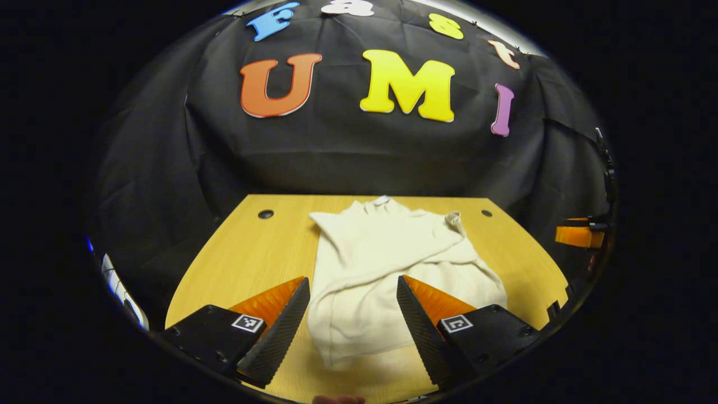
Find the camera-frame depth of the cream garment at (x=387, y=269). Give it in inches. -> 13.6 inches
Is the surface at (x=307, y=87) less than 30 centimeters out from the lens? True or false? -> false
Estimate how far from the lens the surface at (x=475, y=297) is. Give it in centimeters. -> 25.9 centimeters
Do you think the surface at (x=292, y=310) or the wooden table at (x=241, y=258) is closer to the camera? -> the surface at (x=292, y=310)
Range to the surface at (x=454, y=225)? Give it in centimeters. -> 46.9 centimeters
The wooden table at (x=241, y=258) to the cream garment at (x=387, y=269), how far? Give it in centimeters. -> 34.2 centimeters
